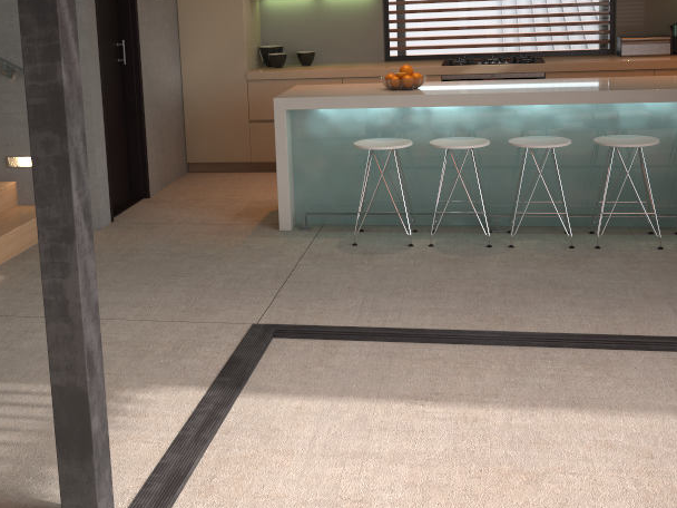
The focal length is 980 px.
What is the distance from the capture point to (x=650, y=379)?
4.19 metres

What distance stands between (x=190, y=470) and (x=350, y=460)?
0.56 metres

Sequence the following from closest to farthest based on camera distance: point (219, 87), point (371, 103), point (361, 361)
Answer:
point (361, 361) < point (371, 103) < point (219, 87)

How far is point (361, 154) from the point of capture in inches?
260

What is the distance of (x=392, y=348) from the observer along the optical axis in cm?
458

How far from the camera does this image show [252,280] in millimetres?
5579

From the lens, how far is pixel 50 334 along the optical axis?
291 centimetres

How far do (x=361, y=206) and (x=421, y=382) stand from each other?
7.59ft

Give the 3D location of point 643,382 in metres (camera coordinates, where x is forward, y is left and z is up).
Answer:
(4.16, -1.22, -0.51)

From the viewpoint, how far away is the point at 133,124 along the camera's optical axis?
25.0 feet

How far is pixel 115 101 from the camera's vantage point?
24.3 feet

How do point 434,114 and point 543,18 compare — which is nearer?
point 434,114

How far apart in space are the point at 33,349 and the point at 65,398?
1.76 meters

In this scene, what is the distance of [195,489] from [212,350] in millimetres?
1225

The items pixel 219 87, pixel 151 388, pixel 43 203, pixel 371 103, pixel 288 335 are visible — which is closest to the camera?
pixel 43 203

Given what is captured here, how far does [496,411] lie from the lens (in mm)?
3918

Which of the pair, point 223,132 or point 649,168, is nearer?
point 649,168

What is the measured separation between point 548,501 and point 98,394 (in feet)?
4.77

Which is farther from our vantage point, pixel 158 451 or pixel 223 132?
pixel 223 132

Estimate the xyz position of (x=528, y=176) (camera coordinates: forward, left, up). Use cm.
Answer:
(648, -123, 51)

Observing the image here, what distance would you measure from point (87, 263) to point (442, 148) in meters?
3.96

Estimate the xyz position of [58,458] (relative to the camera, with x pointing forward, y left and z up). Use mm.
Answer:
(3015, 851, -618)

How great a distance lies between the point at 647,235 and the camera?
6268 millimetres
